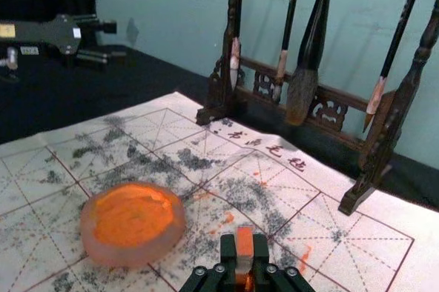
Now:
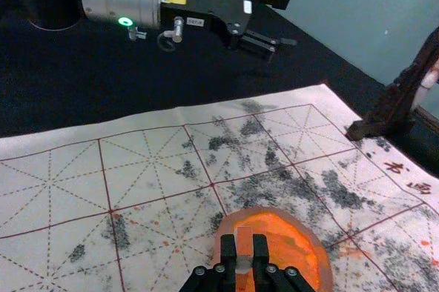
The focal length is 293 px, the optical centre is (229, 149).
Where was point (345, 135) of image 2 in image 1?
[196, 123]
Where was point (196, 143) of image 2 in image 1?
[60, 156]
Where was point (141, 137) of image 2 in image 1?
[0, 163]
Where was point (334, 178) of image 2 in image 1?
[187, 153]
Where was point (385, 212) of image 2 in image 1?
[227, 163]
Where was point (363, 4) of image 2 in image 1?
[193, 27]
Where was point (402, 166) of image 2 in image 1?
[241, 133]
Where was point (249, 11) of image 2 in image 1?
[79, 36]
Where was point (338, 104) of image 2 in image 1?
[189, 103]
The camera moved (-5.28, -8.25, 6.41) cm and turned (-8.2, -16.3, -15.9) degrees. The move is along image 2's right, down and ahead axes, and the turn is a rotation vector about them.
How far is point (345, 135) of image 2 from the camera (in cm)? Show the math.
Same point in image 1: (196, 123)
Lens distortion: small
Corrected for the turn = (196, 123) rotated by (8.2, 16.3, 15.9) degrees = (294, 83)
Shift in y = 83 - 135 = -52 px
Pixels from centre = 83 - 149 = -66 px
Depth = (focal length · move down - pixels from centre · move ahead) / shift = (293 · (-8.25) - (-66) · 6.41) / (-52) = (-2417.25 - (-423.06)) / (-52) = -1994.19 / (-52) = 38.3 cm
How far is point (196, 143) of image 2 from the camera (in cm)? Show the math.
Same point in image 1: (60, 156)
Lens distortion: small
Corrected for the turn = (60, 156) rotated by (8.2, 16.3, 15.9) degrees = (165, 84)
Shift in y = 84 - 143 = -59 px
Pixels from centre = 84 - 149 = -65 px
Depth = (focal length · move down - pixels from centre · move ahead) / shift = (293 · (-8.25) - (-65) · 6.41) / (-59) = (-2417.25 - (-416.65)) / (-59) = -2000.6 / (-59) = 33.9 cm
